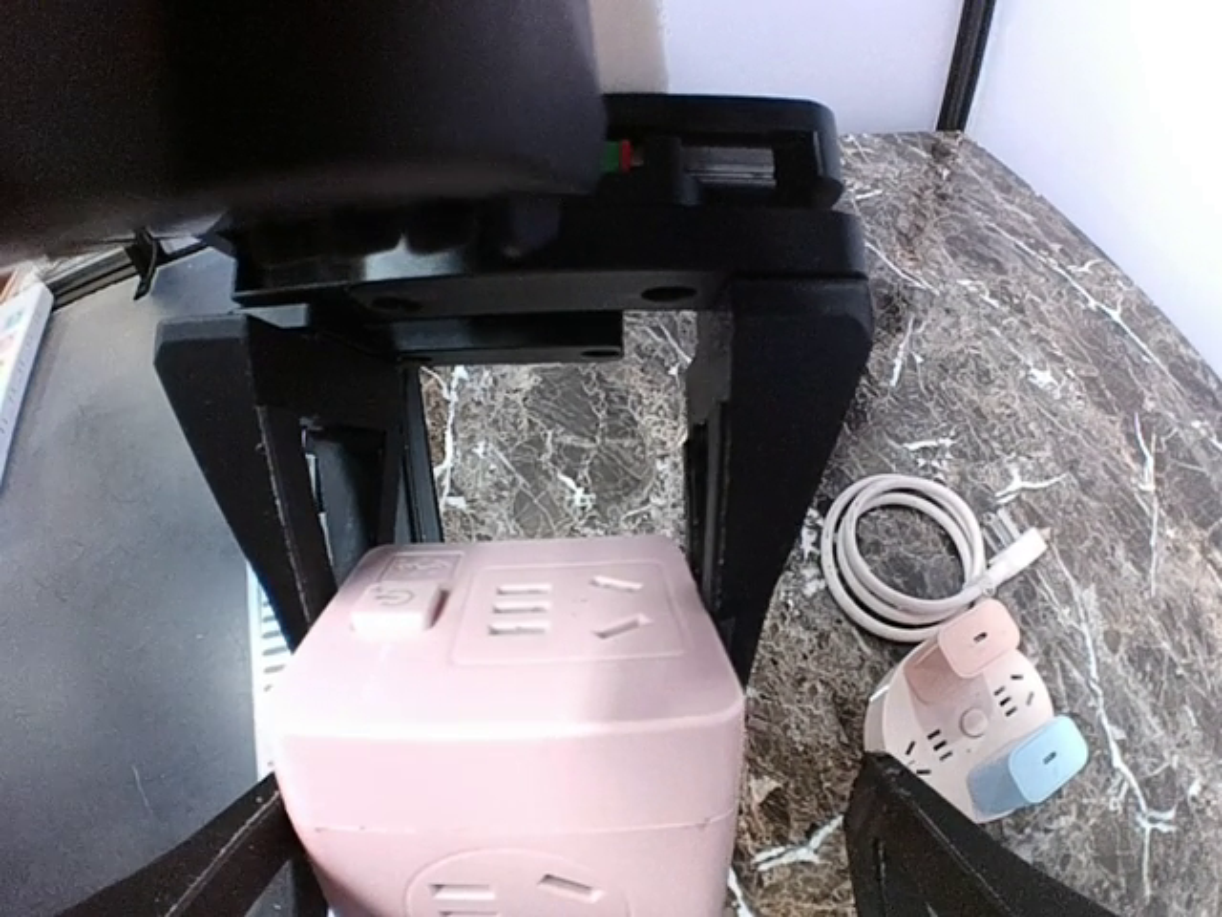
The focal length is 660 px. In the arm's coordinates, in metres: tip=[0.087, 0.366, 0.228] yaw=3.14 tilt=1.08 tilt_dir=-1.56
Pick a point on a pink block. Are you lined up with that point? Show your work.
Pink block: pixel (506, 740)
Where the gripper would land if it went straight down: (595, 792)
Error right in the picture ≈ -0.009 m
Error up in the picture ≈ 0.001 m
Picture right, in the arm's axes = (cos(yaw), sin(yaw)) = (cos(3.14), sin(3.14)) = (-1.000, 0.002)
Picture up, in the arm's axes = (-sin(yaw), cos(yaw)) = (-0.002, -1.000)
Move = error right × picture right + error up × picture up = -0.009 × (-1.000, 0.002) + 0.001 × (-0.002, -1.000) = (0.009, -0.001) m
Target = tip + move = (0.087, 0.366) + (0.009, -0.001) = (0.096, 0.365) m
Length of the move = √(0.009² + (-0.001)²) = 0.009 m
Lined up (within 0.02 m)? 0.009 < 0.02, so yes
